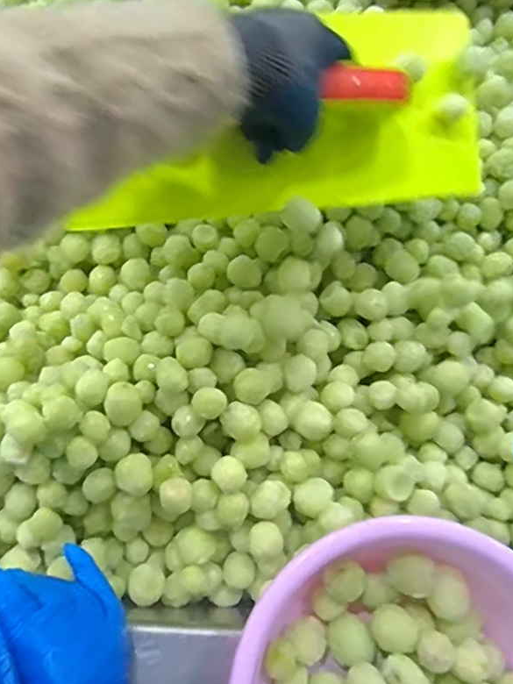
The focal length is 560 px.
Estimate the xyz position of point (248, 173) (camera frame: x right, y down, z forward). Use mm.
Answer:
(-7, -127, 417)

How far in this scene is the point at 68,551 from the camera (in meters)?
0.407

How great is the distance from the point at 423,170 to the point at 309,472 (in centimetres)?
27.4

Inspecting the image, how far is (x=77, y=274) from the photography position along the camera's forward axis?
570 millimetres

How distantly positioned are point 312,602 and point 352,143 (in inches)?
13.42

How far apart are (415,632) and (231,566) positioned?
170 millimetres

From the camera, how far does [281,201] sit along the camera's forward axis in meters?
0.432

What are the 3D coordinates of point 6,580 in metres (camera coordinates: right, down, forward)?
(-0.167, 0.158, 0.365)

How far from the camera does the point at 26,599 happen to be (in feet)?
1.176

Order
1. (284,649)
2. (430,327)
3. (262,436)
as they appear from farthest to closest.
(430,327), (262,436), (284,649)

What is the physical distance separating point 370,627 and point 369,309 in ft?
0.882

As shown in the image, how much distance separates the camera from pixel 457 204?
595 mm

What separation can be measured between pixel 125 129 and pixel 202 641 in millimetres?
339

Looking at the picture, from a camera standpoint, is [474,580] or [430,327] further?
[430,327]

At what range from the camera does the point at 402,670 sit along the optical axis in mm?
359

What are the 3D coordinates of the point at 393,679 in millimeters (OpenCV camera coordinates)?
(84, 209, 356)

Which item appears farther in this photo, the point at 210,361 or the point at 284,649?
the point at 210,361

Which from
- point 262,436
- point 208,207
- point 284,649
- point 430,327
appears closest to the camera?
point 284,649

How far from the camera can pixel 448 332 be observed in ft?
1.811

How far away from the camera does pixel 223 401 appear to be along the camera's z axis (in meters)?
0.460

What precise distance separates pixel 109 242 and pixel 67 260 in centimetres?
4.9

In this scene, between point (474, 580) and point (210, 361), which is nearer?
point (474, 580)

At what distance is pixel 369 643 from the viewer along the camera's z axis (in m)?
0.379
